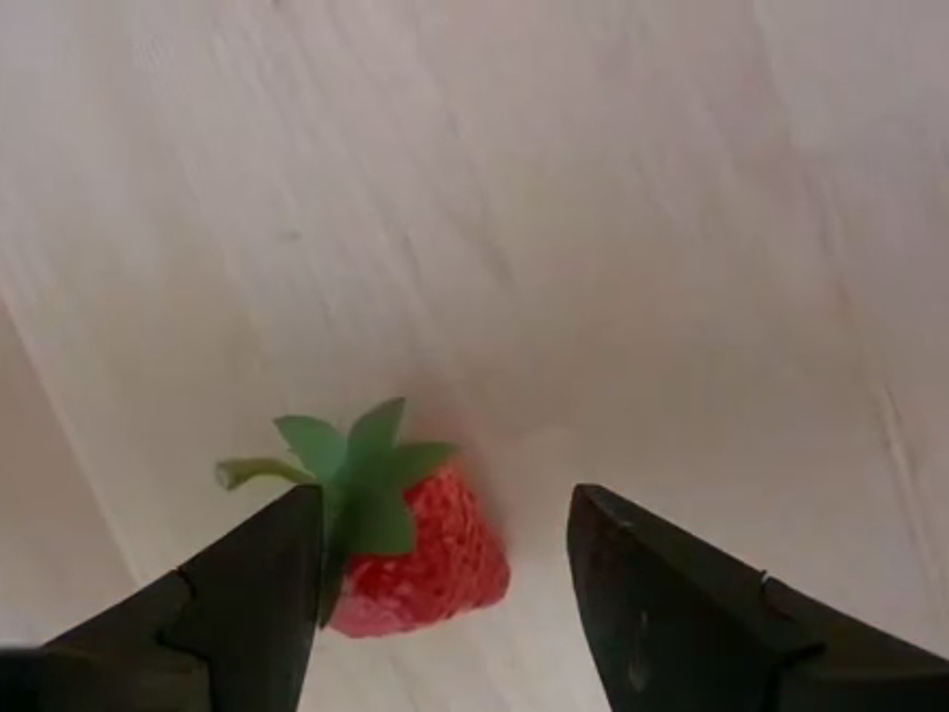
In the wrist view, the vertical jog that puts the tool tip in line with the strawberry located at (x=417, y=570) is 13 millimeters down.
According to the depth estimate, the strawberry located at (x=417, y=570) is 118 millimeters from the camera.
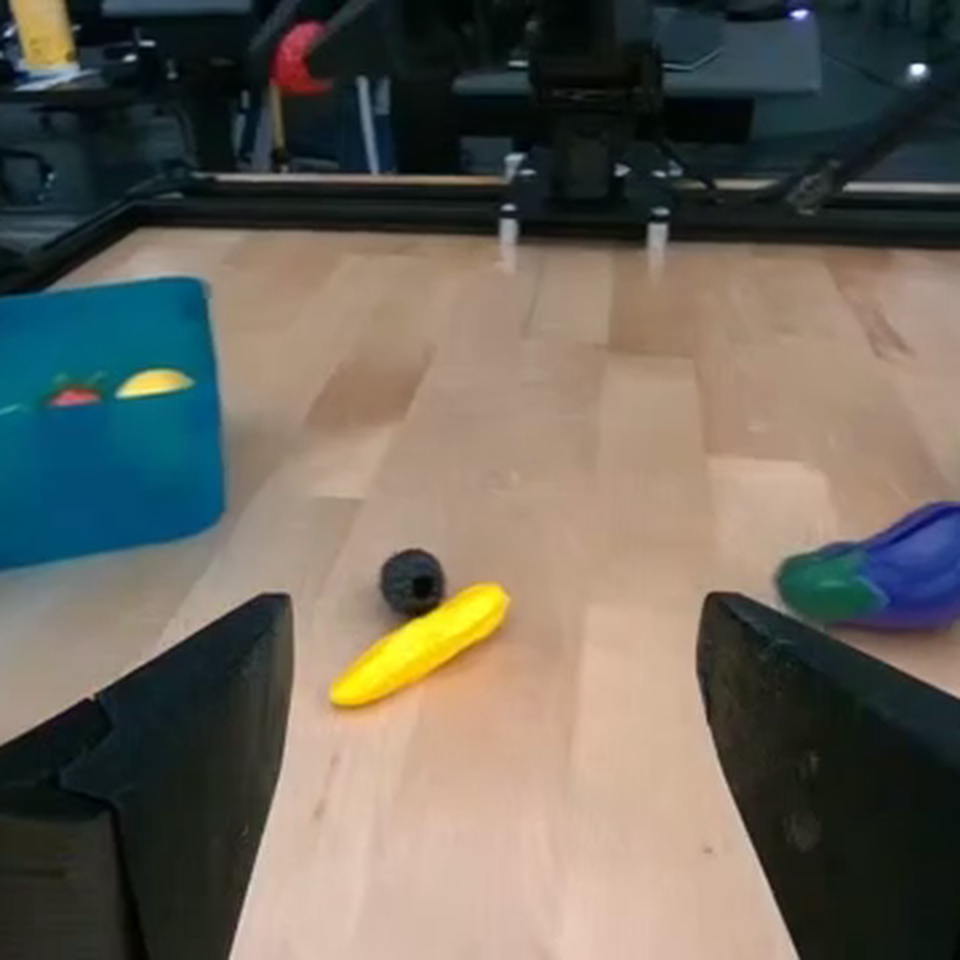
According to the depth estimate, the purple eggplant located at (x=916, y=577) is 263 millimeters from the camera.
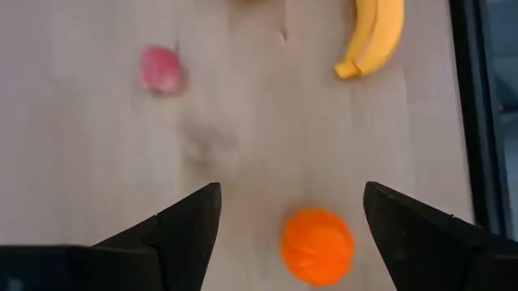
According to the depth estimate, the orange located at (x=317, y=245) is 163 millimeters from the camera.
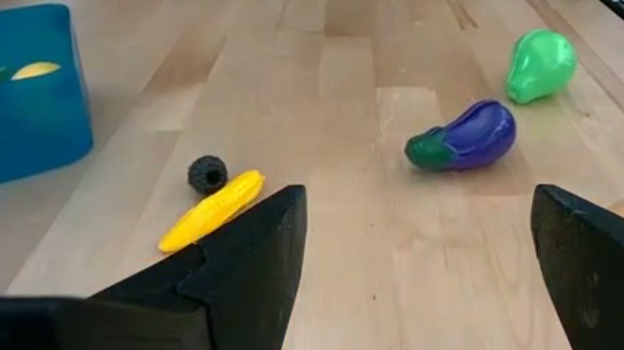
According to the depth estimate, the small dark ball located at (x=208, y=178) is 274 millimeters from the camera.
